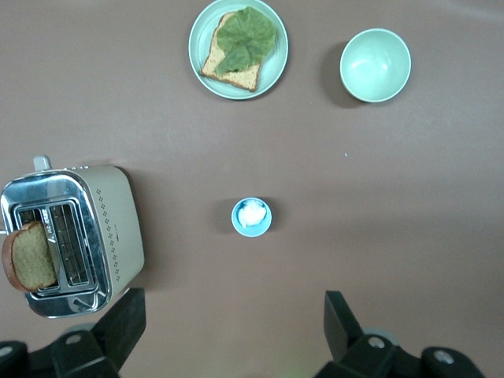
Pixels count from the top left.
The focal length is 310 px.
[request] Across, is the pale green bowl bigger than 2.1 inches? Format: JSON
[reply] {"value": true}
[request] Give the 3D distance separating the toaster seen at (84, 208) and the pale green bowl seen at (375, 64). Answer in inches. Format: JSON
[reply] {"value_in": 23.9}
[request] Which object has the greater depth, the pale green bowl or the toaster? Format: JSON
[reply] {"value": "pale green bowl"}
